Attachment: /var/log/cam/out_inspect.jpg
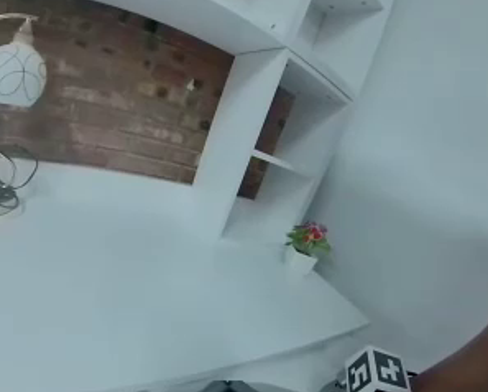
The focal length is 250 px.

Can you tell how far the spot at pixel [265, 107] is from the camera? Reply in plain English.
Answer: Approximately 600 millimeters.
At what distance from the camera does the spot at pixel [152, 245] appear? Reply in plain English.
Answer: Close to 519 millimeters.
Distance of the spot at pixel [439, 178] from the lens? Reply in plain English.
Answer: About 675 millimeters from the camera.
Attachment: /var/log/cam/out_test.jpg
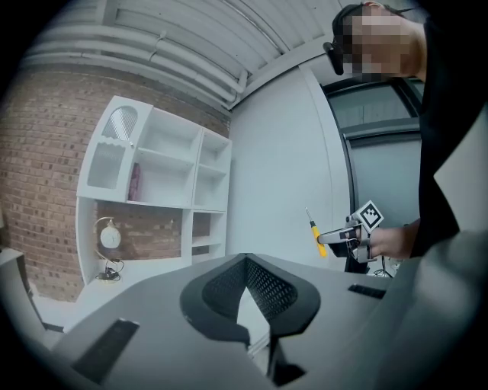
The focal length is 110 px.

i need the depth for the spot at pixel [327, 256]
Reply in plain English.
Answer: It's 544 millimeters away.
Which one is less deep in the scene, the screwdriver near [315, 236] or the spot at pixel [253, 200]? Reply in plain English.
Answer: That's the screwdriver near [315, 236].
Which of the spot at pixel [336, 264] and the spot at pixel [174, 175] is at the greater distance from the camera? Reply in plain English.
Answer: Looks like the spot at pixel [174, 175].
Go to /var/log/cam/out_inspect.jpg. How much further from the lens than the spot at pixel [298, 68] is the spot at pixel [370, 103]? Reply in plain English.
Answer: by 274 millimeters
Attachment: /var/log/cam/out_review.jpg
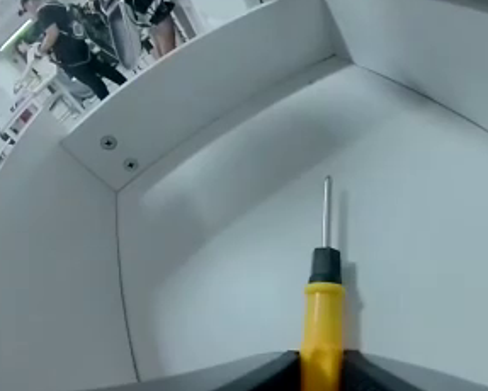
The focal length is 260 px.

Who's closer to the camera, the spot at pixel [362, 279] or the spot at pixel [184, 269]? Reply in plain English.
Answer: the spot at pixel [362, 279]
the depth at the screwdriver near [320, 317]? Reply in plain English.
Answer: That's 100 millimeters.
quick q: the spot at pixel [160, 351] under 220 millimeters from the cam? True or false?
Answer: true
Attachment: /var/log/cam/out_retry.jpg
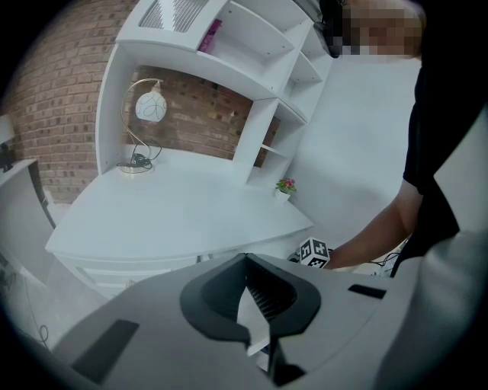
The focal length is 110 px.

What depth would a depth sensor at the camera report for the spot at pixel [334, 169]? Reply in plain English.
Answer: About 649 millimeters.
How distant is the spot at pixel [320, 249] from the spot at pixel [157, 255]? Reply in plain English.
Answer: Straight line: 412 millimeters.
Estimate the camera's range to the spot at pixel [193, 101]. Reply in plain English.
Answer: It's roughly 545 millimeters from the lens.
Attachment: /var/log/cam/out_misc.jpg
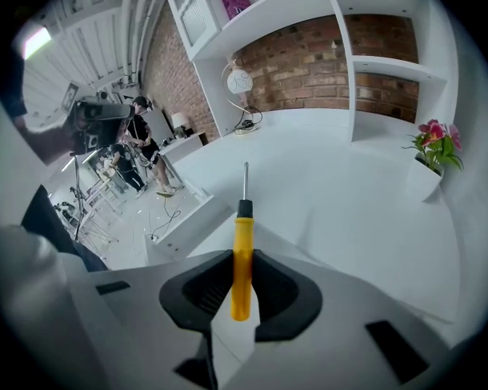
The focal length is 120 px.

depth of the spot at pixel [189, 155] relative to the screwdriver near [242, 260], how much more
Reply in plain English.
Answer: It's 551 millimeters farther away.
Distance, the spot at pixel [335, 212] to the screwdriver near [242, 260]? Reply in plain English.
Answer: They're about 166 millimeters apart.
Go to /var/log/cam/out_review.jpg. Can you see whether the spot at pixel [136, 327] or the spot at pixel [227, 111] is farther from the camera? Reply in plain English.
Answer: The spot at pixel [227, 111] is more distant.
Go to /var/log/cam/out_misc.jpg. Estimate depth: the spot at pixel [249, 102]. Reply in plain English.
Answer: It's 768 millimeters away.
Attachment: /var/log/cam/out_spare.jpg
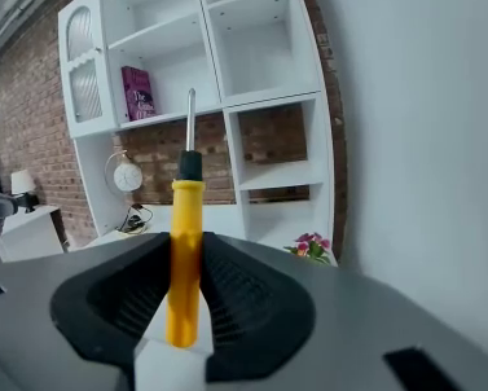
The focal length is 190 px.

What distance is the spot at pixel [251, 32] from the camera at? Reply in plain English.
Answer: 622 millimeters, roughly.
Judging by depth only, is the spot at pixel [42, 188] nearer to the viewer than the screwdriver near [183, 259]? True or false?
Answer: false
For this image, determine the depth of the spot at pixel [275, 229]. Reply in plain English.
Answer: Roughly 840 millimeters.
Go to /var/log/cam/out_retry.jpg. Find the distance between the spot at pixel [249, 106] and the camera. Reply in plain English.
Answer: 709 millimeters or so.
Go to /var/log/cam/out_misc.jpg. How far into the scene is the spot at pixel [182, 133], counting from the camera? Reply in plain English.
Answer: I'd say 1641 millimeters.
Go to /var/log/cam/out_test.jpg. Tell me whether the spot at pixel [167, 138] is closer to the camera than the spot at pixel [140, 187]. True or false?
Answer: false
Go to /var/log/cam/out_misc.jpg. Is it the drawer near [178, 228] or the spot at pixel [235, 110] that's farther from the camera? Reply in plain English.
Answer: The spot at pixel [235, 110], by depth.
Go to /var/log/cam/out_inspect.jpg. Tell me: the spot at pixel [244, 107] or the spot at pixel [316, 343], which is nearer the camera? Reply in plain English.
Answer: The spot at pixel [316, 343] is closer to the camera.
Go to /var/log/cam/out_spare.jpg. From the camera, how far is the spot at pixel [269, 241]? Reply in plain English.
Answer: Depth: 775 millimeters.
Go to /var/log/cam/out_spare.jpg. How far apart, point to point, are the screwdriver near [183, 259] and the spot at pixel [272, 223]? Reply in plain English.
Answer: Somewhere around 795 millimeters.
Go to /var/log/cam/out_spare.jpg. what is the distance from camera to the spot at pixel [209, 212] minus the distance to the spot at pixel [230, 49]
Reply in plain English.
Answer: The gap is 304 millimeters.
